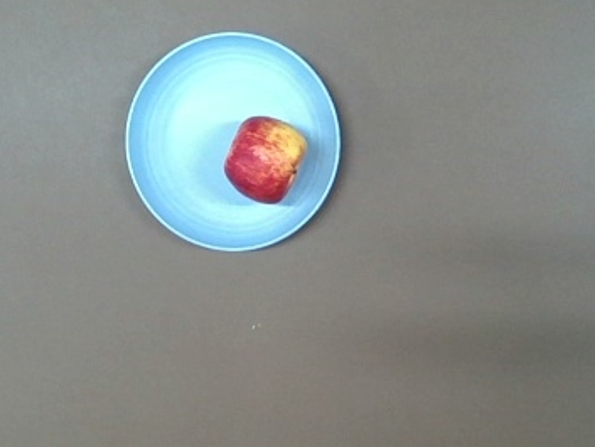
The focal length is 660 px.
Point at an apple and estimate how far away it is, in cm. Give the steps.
Pixel: (267, 150)
Opposite edges: (248, 195), (281, 119)
Apparent span = sqrt((281 - 248)^2 + (195 - 119)^2) = 83 px
Actual span ≈ 7.1 cm
Distance = focal length * actual span / apparent span = 660 * 7.1 / 83 = 56.5 cm
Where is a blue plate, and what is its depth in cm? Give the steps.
Pixel: (223, 78)
Opposite edges: (233, 32), (233, 250)
Apparent span = 250 - 32 = 218 px
Actual span ≈ 20.0 cm
Distance = focal length * actual span / apparent span = 660 * 20.0 / 218 = 60.6 cm
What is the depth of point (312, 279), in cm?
64.2
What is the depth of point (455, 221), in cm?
62.7
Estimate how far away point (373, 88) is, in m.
0.614
